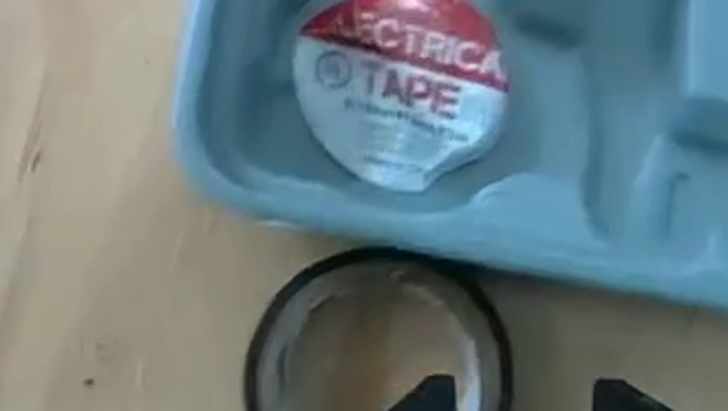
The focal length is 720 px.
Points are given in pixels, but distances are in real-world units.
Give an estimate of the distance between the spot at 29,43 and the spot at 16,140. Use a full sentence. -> distance from the spot at 29,43 to the spot at 16,140 is roughly 16 mm
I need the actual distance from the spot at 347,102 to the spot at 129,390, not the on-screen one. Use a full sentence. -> A string stretched from the spot at 347,102 to the spot at 129,390 would measure 60 mm.
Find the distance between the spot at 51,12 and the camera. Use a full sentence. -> Along the camera's viewing axis, the spot at 51,12 is 130 mm out.
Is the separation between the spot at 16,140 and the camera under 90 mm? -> No.
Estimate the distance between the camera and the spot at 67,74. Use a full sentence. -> The spot at 67,74 is at a depth of 129 mm.
